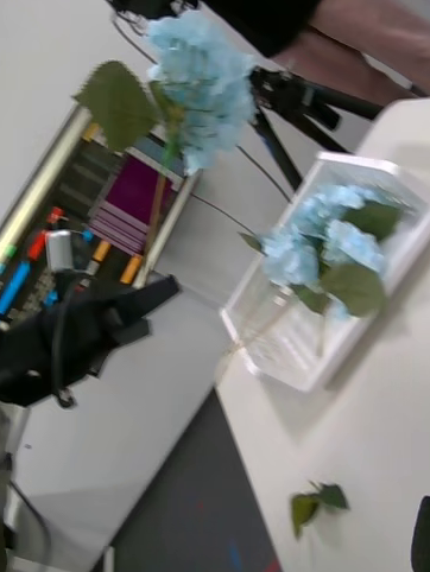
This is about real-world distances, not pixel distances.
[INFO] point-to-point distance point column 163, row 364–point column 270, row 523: 2.03 meters.
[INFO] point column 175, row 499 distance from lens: 2.63 meters.
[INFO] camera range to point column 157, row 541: 2.59 meters.
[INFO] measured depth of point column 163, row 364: 2.70 meters.
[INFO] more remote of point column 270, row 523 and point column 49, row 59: Point column 49, row 59.
